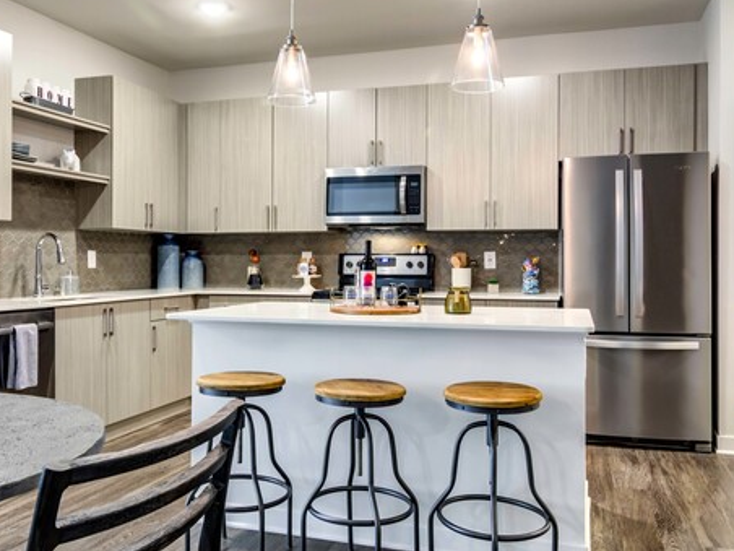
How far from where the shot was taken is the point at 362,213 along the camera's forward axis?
4912 mm

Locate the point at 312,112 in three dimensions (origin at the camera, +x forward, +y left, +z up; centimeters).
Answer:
(510, 42, 124)

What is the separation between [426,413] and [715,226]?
2.57m

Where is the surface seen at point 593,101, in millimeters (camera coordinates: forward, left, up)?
(4538, -1522, 1170)

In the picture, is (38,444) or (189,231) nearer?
(38,444)

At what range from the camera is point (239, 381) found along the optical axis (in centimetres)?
255

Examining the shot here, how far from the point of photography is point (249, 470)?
2908mm

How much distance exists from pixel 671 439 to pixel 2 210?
4.05 m

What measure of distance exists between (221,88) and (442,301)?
2.69 metres

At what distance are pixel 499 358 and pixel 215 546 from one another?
164 centimetres

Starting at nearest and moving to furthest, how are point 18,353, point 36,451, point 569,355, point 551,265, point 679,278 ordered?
1. point 36,451
2. point 569,355
3. point 18,353
4. point 679,278
5. point 551,265

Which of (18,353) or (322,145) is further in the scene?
(322,145)

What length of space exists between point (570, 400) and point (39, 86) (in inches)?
138

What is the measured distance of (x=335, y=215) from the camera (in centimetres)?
500

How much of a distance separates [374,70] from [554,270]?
2079mm

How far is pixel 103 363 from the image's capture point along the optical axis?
4089mm

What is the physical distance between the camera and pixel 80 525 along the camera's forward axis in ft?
2.87

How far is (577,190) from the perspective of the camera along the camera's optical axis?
424 cm

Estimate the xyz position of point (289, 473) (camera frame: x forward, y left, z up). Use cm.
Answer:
(285, 33, -83)

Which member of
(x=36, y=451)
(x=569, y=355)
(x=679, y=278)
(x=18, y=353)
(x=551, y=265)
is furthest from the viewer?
(x=551, y=265)

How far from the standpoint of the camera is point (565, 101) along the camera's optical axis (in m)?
4.58

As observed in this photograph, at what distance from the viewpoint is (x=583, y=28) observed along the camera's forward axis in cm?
477

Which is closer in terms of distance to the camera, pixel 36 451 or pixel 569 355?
pixel 36 451
